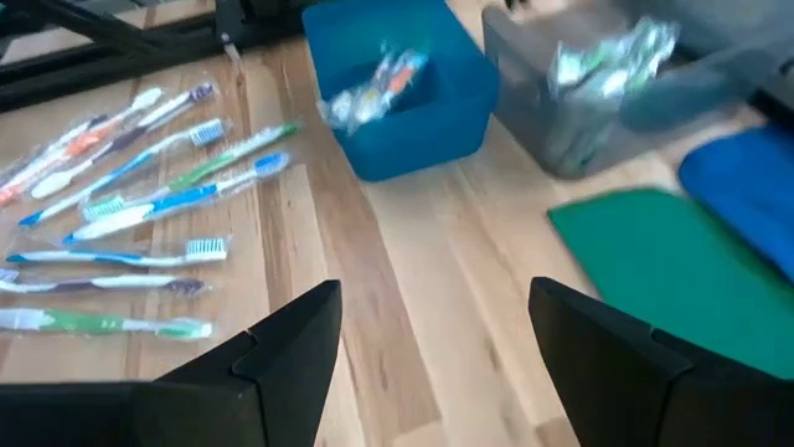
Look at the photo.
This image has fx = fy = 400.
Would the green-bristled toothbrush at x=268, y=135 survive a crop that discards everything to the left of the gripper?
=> No
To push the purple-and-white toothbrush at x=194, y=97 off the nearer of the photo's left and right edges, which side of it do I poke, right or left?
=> Right
